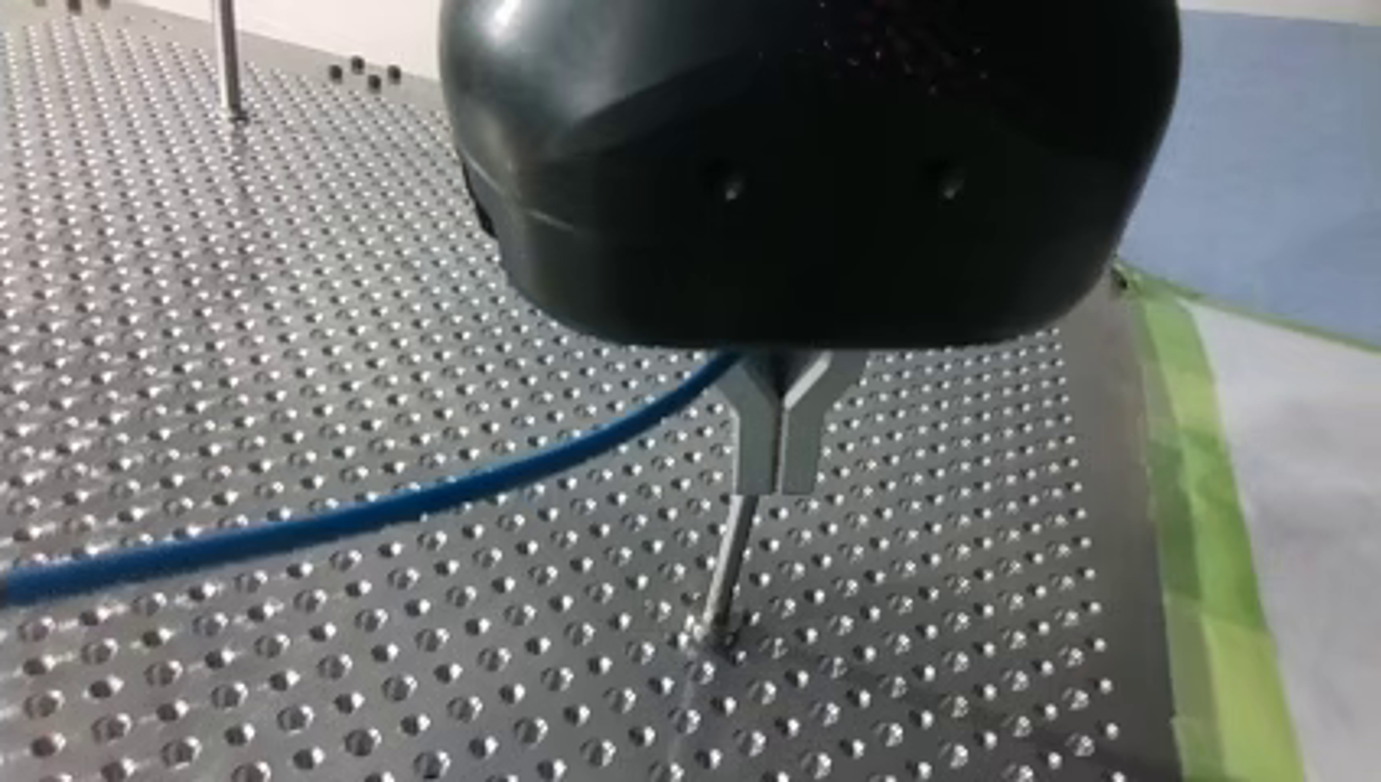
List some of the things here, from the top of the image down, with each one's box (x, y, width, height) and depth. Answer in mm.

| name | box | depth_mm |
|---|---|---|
| metal rod | [212, 0, 32, 121] | 609 |
| metal rod | [697, 495, 62, 147] | 318 |

